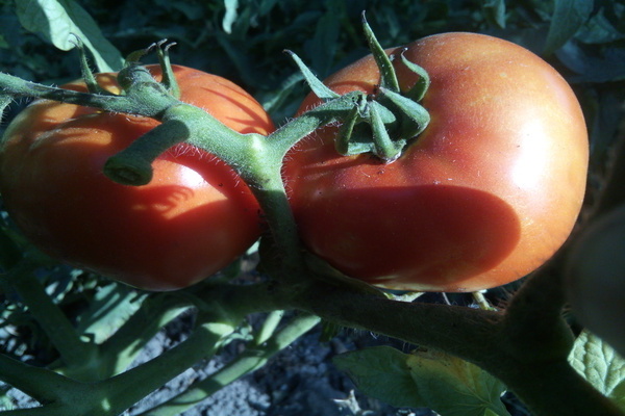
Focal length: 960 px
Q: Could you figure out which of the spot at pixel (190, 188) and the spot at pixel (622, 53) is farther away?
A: the spot at pixel (622, 53)
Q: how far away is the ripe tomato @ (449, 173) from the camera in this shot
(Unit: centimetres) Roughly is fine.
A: 24 centimeters
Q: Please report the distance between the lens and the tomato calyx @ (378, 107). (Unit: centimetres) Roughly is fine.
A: 25 centimeters
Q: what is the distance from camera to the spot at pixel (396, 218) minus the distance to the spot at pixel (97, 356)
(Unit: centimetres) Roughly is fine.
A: -7 centimeters
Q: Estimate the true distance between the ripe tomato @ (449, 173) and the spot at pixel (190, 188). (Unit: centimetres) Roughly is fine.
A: 7 centimeters
